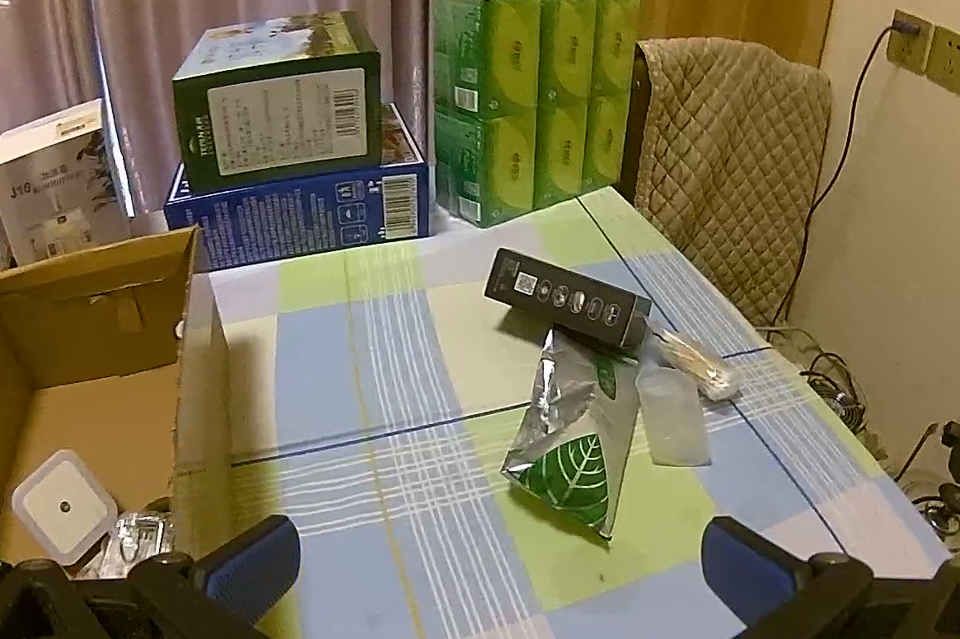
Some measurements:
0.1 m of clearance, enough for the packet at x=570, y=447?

Yes

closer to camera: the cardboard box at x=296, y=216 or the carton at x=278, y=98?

carton

